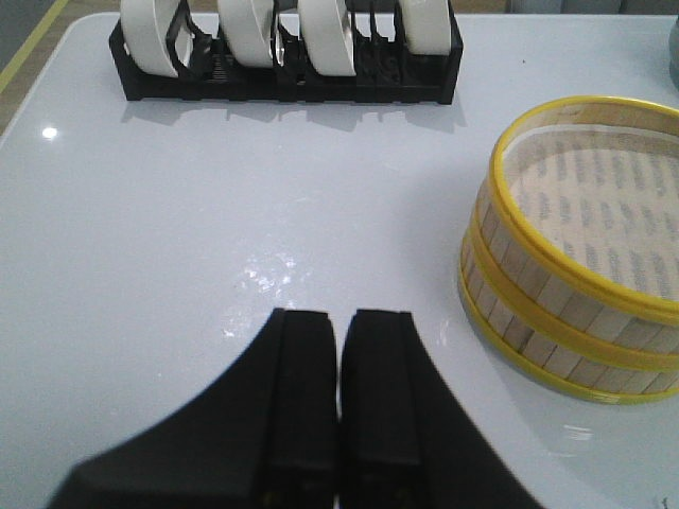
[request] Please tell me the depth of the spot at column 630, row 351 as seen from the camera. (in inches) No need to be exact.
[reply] roughly 14 inches
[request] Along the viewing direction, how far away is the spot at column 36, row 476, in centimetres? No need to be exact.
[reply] roughly 36 centimetres
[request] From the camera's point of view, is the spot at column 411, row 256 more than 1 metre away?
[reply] no
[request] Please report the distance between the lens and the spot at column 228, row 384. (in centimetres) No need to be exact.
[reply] roughly 9 centimetres
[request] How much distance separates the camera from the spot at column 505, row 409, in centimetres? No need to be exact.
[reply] roughly 40 centimetres
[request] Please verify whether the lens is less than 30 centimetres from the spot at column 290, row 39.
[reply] no
